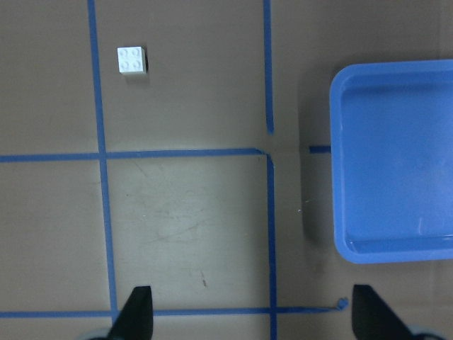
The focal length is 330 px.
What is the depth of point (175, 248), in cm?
42.8
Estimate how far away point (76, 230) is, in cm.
42.7
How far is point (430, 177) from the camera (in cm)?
41.1
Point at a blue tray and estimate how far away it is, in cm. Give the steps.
Position in the image: (392, 108)
Endpoints: (391, 63), (391, 261)
Span in pixels = 261 − 63 = 198 px
True span ≈ 23.3 cm
Depth = focal length × true span ÷ span in pixels = 330 × 23.3 ÷ 198 = 38.8 cm
